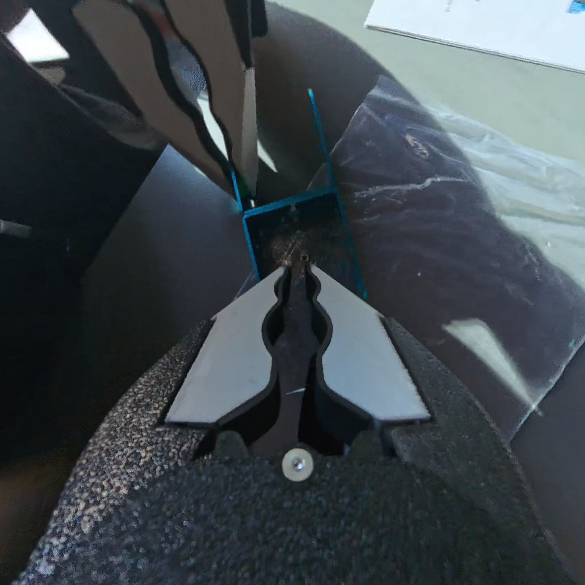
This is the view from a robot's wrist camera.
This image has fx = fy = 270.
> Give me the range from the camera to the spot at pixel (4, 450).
~20.0cm
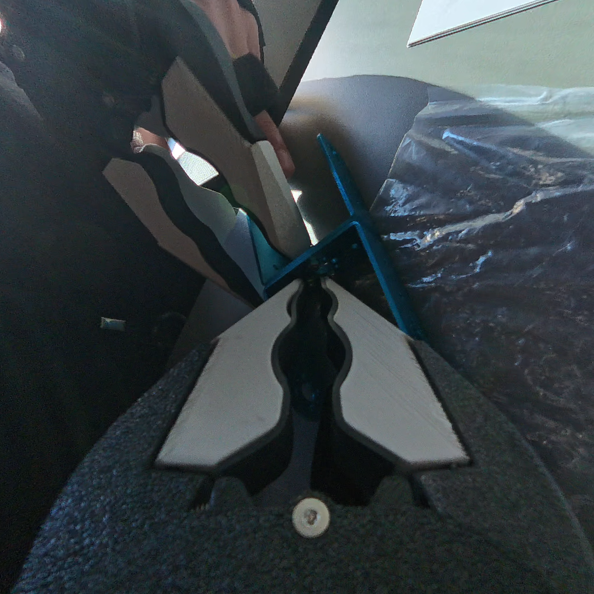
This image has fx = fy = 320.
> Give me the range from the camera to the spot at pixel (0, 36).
~15.1cm
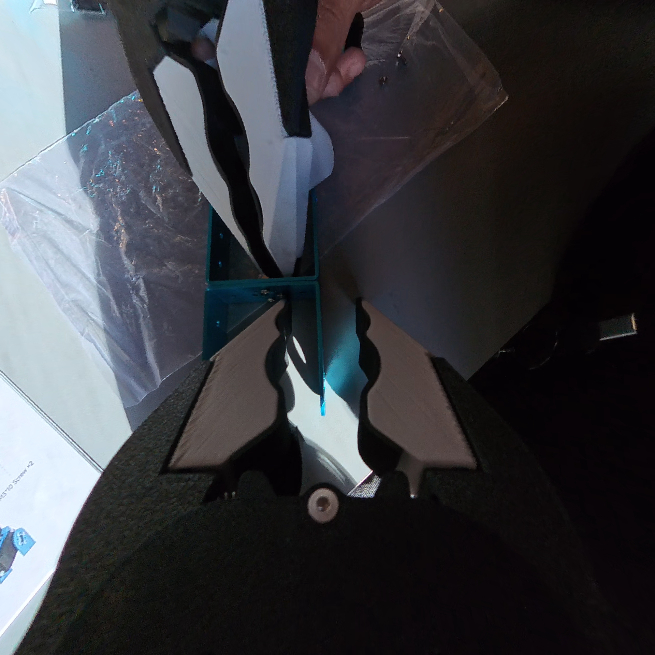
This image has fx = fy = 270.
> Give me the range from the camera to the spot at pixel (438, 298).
~15.6cm
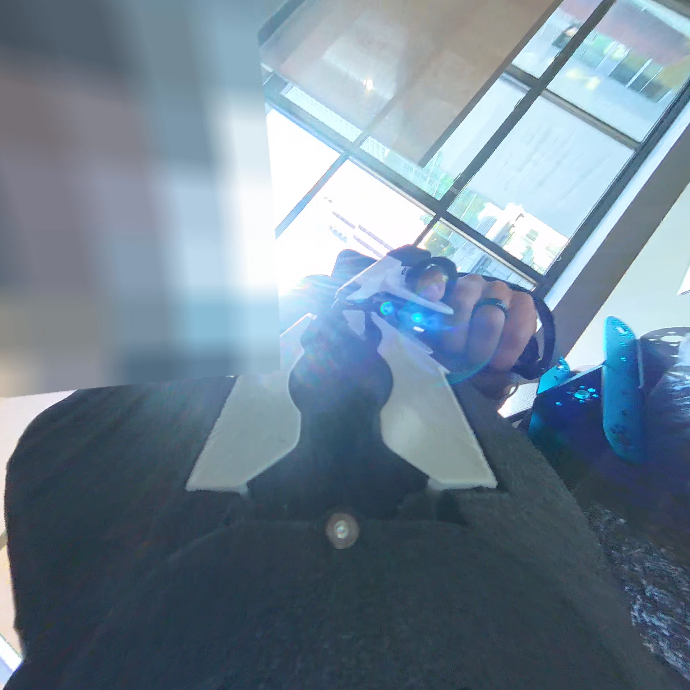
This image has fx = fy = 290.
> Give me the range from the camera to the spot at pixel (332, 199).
~206.5cm
